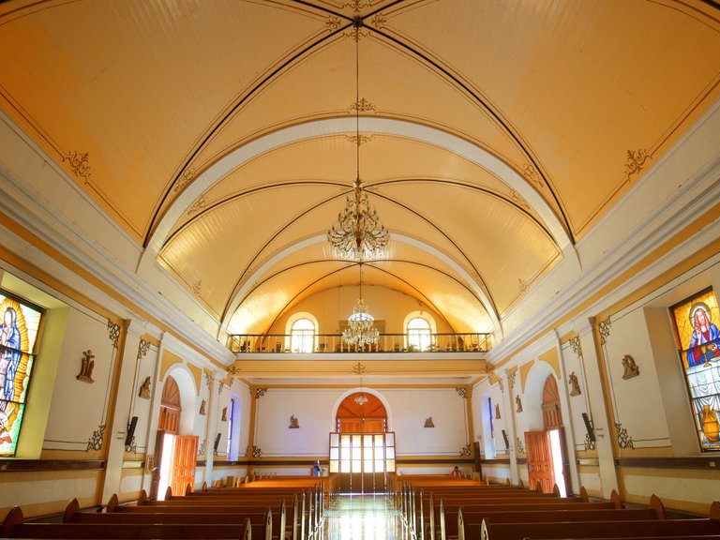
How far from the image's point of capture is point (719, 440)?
6.66 meters

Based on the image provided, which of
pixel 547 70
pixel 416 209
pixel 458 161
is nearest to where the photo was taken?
pixel 547 70

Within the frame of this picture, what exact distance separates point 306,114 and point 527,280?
6469mm

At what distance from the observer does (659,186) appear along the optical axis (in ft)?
22.7

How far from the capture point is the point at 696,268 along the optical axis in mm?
6498

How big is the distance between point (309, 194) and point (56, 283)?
653cm

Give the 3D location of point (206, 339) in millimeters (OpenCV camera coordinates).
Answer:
(-4072, 1854, 13202)

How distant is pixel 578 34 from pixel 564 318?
18.6 ft

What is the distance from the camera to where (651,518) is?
6.23m

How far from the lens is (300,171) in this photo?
11435 mm

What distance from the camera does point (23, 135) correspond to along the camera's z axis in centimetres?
630

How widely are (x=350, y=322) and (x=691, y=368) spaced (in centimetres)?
813

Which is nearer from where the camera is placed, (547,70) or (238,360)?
(547,70)

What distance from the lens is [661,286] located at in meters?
7.24

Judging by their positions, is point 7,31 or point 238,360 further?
point 238,360

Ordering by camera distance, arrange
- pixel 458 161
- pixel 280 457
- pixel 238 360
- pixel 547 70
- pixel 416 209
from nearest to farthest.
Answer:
pixel 547 70 < pixel 458 161 < pixel 416 209 < pixel 238 360 < pixel 280 457

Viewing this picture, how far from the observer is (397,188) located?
12.4 meters

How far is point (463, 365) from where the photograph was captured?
16.1m

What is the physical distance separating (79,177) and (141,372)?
4.19m

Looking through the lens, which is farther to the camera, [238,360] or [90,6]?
[238,360]

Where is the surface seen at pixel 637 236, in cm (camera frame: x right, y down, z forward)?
(412, -49, 740)

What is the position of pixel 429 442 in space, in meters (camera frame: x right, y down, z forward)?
(2.74, 6.80, 19.57)

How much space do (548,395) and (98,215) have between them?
10831 millimetres
